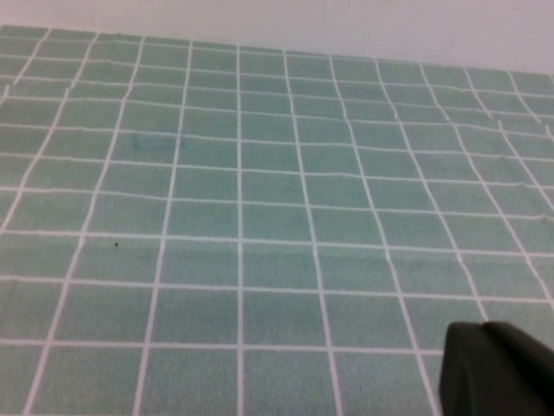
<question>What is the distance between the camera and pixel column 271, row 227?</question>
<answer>Somewhere near 35.8cm.</answer>
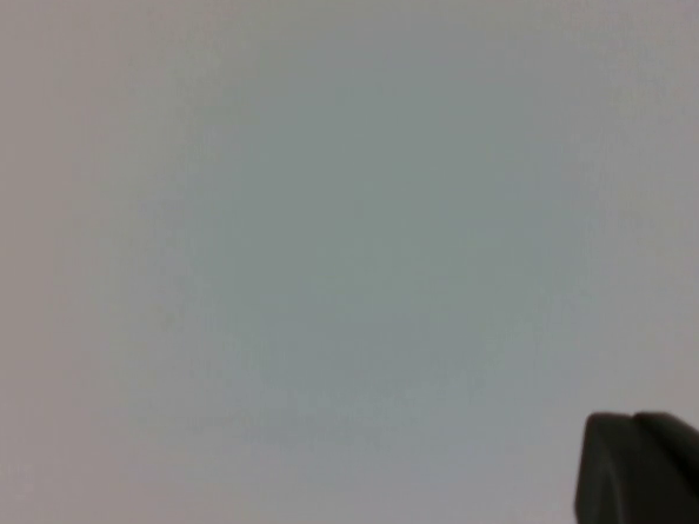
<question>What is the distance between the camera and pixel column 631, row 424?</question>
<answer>Somewhere near 10.7cm.</answer>
